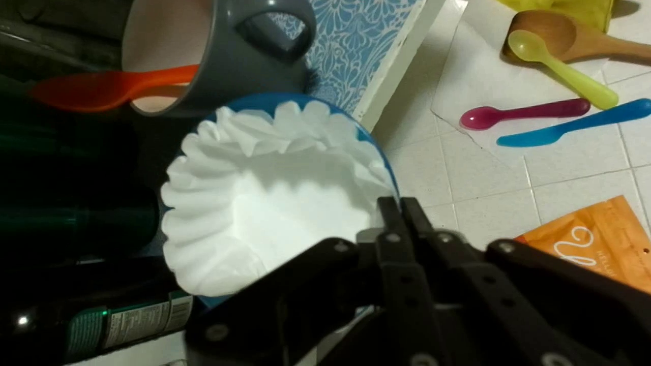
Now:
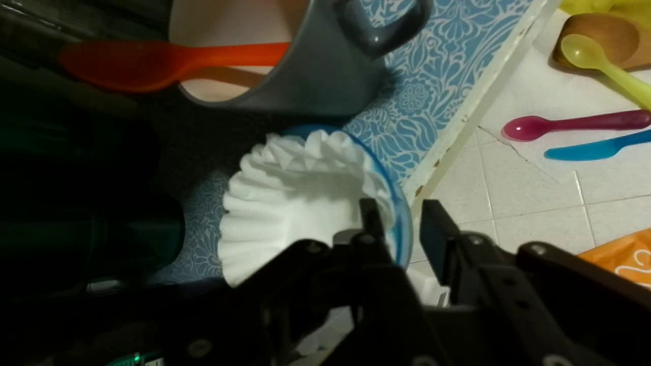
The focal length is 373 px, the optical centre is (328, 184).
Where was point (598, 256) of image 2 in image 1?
[542, 234]
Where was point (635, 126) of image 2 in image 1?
[575, 114]
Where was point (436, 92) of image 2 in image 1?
[341, 93]
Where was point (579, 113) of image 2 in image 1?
[526, 103]
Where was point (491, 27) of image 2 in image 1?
[378, 39]
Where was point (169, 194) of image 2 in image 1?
[147, 185]
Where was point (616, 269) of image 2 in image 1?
[555, 244]
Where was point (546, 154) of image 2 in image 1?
[498, 142]
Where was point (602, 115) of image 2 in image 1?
[546, 104]
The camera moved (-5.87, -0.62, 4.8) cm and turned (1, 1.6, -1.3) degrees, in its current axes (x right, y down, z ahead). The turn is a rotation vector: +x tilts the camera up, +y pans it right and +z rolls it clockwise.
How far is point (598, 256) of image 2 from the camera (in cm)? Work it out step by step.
In image 1: (542, 234)
Lens distortion: small
Corrected for the turn = (542, 234) rotated by (-1, -1.6, 1.3) degrees = (528, 244)
Shift in x = 528 - 598 = -70 px
Pixels from centre = 528 - 328 = 200 px
Depth = (focal length * move right - pixels from centre * move ahead) / shift = (373 * (-5.87) - 200 * 4.8) / (-70) = (-2189.51 - 960) / (-70) = -3149.51 / (-70) = 45.0 cm
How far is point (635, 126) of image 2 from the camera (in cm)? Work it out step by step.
In image 1: (575, 114)
Lens distortion: small
Corrected for the turn = (575, 114) rotated by (-1, -1.6, 1.3) degrees = (561, 127)
Shift in x = 561 - 635 = -74 px
Pixels from centre = 561 - 328 = 233 px
Depth = (focal length * move right - pixels from centre * move ahead) / shift = (373 * (-5.87) - 233 * 4.8) / (-74) = (-2189.51 - 1118.4) / (-74) = -3307.91 / (-74) = 44.7 cm
